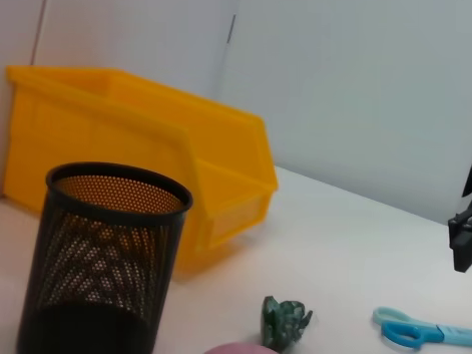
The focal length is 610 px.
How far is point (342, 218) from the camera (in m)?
0.754
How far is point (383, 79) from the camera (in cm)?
89.1
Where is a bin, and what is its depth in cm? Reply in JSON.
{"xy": [147, 144], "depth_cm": 48.6}
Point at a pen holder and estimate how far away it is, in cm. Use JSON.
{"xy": [101, 258], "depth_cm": 32.6}
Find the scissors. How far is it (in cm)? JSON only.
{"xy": [437, 335], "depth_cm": 49.9}
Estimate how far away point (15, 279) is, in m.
0.427
